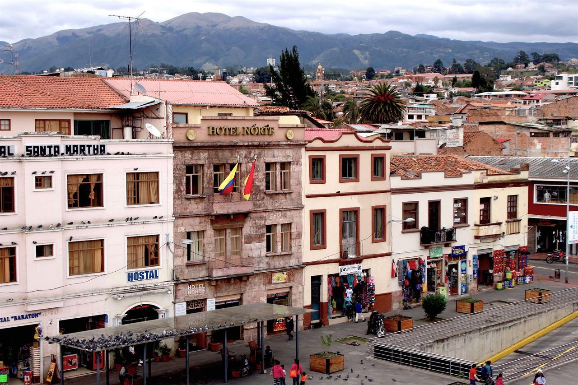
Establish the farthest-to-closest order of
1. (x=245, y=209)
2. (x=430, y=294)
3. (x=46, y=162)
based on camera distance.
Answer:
1. (x=430, y=294)
2. (x=245, y=209)
3. (x=46, y=162)

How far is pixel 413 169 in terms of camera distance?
51.2 meters

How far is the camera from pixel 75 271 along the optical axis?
121 feet

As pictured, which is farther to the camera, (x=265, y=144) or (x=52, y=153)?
(x=265, y=144)

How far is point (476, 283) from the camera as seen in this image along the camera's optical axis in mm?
54938

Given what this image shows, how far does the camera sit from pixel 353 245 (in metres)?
47.4

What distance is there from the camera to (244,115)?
1955 inches

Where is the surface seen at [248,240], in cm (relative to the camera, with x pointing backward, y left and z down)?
(-4281, 225, 267)

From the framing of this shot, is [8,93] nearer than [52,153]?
No

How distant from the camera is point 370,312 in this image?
4822cm

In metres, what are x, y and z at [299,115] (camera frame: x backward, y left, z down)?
(-63.19, -0.87, -6.31)

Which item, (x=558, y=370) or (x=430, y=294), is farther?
(x=430, y=294)

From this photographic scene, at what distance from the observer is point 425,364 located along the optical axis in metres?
37.1

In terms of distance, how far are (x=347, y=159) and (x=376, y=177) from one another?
8.41 ft

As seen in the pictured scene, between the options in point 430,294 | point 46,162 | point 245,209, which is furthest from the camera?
point 430,294

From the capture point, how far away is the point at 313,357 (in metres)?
37.2

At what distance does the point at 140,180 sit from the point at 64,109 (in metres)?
7.19

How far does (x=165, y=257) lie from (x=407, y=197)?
17.8 m

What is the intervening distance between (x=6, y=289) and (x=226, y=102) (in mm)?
19971

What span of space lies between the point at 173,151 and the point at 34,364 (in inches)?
487

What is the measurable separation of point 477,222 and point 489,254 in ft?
9.82

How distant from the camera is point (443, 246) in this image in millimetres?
52219

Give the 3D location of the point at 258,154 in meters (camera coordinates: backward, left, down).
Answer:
(-43.16, 1.71, -2.16)
